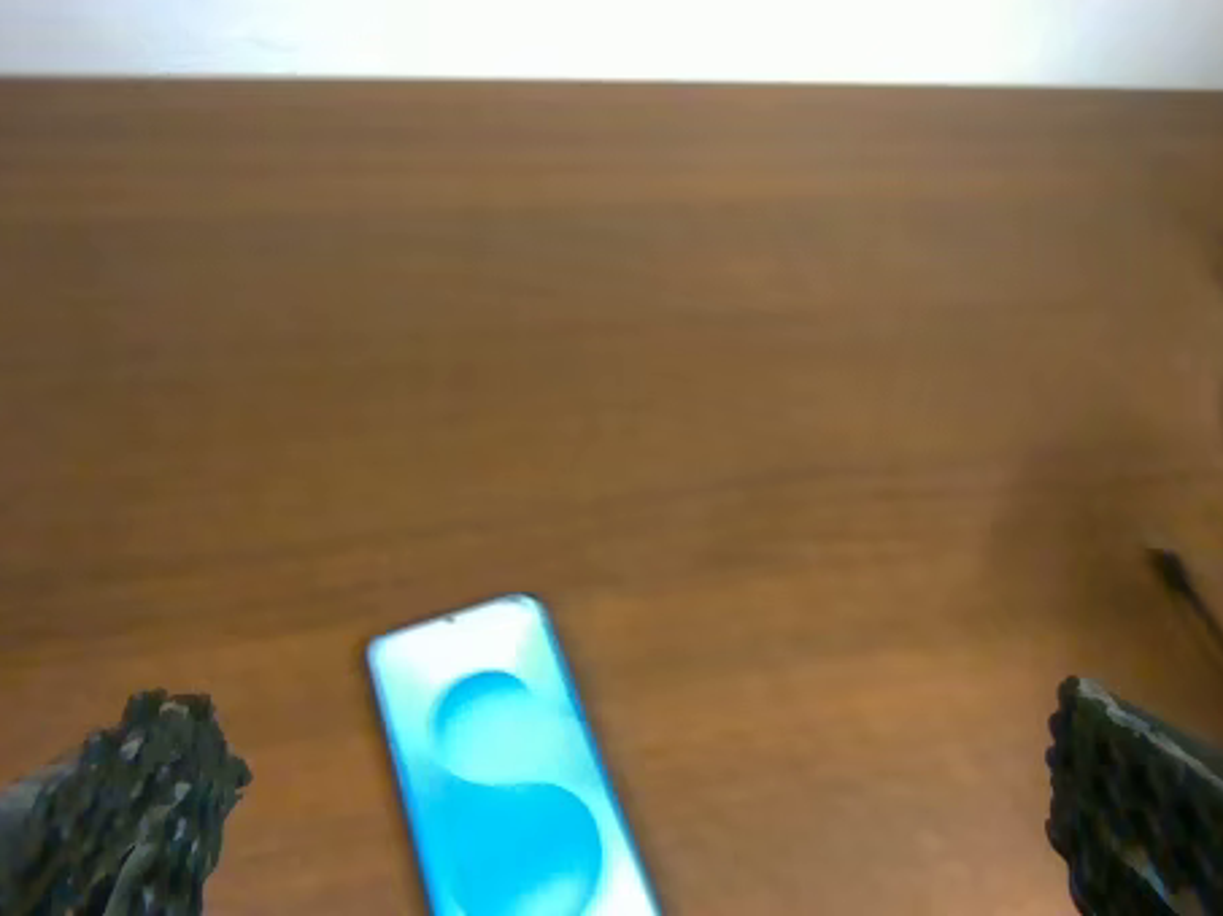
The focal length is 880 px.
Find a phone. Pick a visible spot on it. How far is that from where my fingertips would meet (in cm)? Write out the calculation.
Where the fingertips would meet: pixel (638, 741), depth ≈ 9.5 cm
Phone: pixel (522, 838), depth ≈ 31.9 cm
Ahead = object depth - fingertip depth = 31.9 - 9.5 = 22.4 cm
Right of the fingertips ≈ -4.5 cm
Down from the fingertips ≈ 11.5 cm
Total distance = √(ahead² + right² + down²) = √(22.4² + (-4.5)² + 11.5²) = 25.6 cm
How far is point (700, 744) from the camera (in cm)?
35.9
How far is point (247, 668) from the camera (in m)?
0.351
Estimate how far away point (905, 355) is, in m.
0.521
